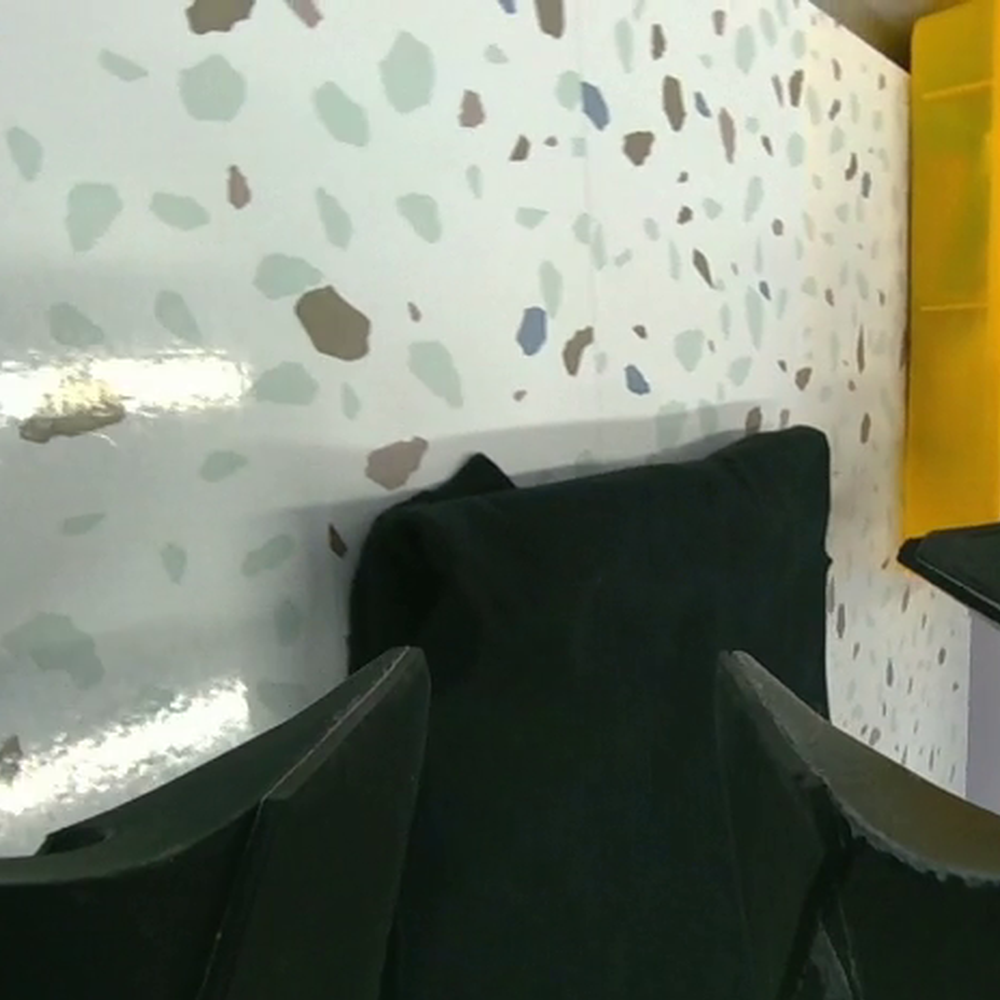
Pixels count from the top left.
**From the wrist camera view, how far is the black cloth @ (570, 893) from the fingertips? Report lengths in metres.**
Roughly 0.13 m.

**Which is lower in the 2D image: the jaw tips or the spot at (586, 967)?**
The spot at (586, 967).

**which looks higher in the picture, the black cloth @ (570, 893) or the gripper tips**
The gripper tips.

